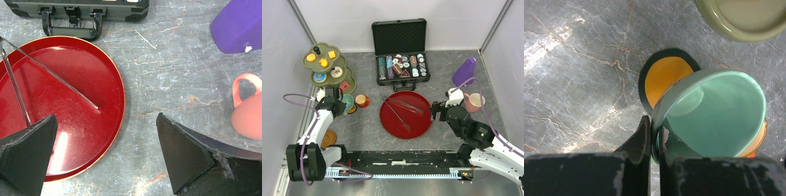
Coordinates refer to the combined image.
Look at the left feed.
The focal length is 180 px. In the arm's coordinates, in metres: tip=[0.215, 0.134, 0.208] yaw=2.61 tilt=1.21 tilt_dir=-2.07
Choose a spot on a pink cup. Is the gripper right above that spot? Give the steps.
Pink cup: at (258, 118)
Going straight down, the gripper lands at: (115, 139)
Error right in the picture ≈ 0.210 m
Error up in the picture ≈ 0.023 m
Picture right, in the arm's axes = (cos(yaw), sin(yaw)) = (cos(2.61), sin(2.61)) = (-0.862, 0.507)
Picture up, in the arm's axes = (-sin(yaw), cos(yaw)) = (-0.507, -0.862)
Move = error right × picture right + error up × picture up = 0.210 × (-0.862, 0.507) + 0.023 × (-0.507, -0.862) = (-0.193, 0.087) m
New position = tip + move = (0.215, 0.134) + (-0.193, 0.087) = (0.022, 0.221) m
Length of the move = √((-0.193)² + 0.087²) = 0.212 m
Lined up (within 0.02 m)? 0.212 ≥ 0.02, so no
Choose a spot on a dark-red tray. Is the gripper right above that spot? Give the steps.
Dark-red tray: at (99, 81)
Going straight down, the gripper lands at: (115, 139)
Error right in the picture ≈ -0.035 m
Error up in the picture ≈ 0.122 m
Picture right, in the arm's axes = (cos(yaw), sin(yaw)) = (cos(2.61), sin(2.61)) = (-0.862, 0.507)
Picture up, in the arm's axes = (-sin(yaw), cos(yaw)) = (-0.507, -0.862)
Move = error right × picture right + error up × picture up = -0.035 × (-0.862, 0.507) + 0.122 × (-0.507, -0.862) = (-0.032, -0.123) m
New position = tip + move = (0.215, 0.134) + (-0.032, -0.123) = (0.183, 0.011) m
Length of the move = √((-0.032)² + (-0.123)²) = 0.127 m
Lined up (within 0.02 m)? 0.127 ≥ 0.02, so no
